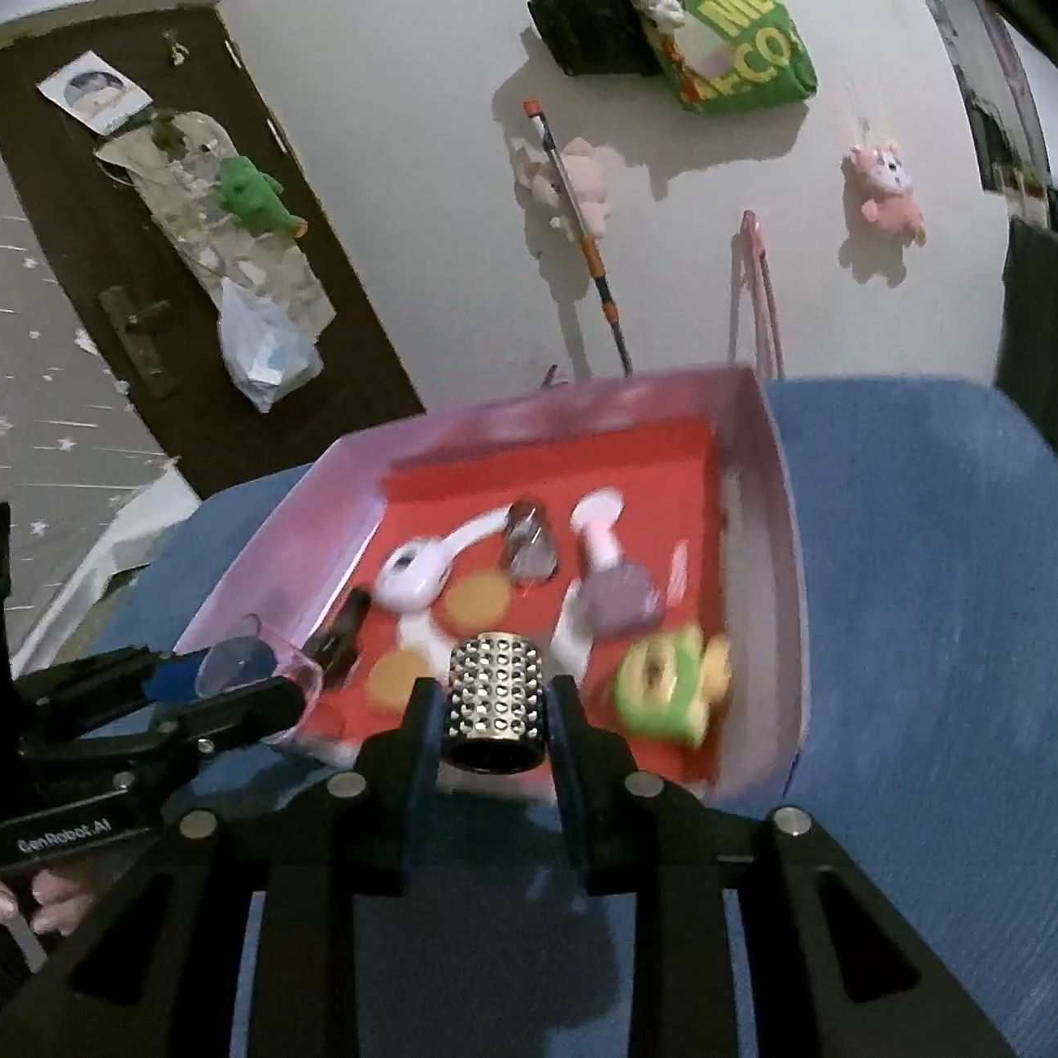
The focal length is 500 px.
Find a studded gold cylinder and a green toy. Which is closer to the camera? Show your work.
Studded gold cylinder: pixel (496, 674), depth ≈ 12.4 cm
Green toy: pixel (247, 192), depth ≈ 77.1 cm
Depths: 12.4 < 77.1
Closer to the camera: studded gold cylinder
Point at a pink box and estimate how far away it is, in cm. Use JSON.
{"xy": [297, 560], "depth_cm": 34.6}
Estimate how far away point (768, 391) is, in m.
0.330
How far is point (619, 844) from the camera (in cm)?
6.6
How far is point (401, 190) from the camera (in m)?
1.026
